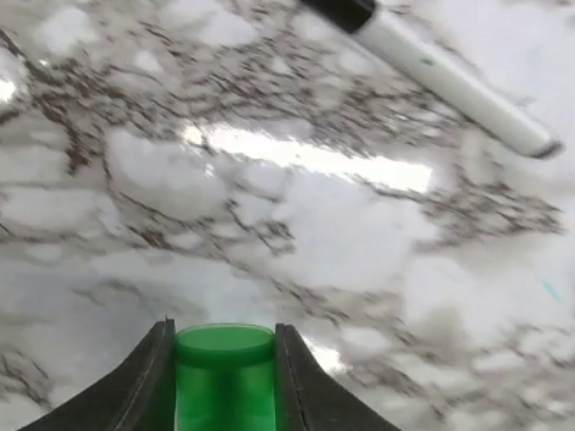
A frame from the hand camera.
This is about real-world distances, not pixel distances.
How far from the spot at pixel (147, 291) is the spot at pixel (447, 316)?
approximately 0.119 metres

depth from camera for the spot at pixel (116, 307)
approximately 0.171 metres

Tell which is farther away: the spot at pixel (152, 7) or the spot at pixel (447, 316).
the spot at pixel (447, 316)

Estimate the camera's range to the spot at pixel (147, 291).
approximately 0.175 metres

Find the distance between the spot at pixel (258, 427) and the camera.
approximately 0.141 metres

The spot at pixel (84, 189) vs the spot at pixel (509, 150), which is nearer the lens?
the spot at pixel (84, 189)

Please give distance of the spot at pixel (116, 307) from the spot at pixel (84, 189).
approximately 0.038 metres

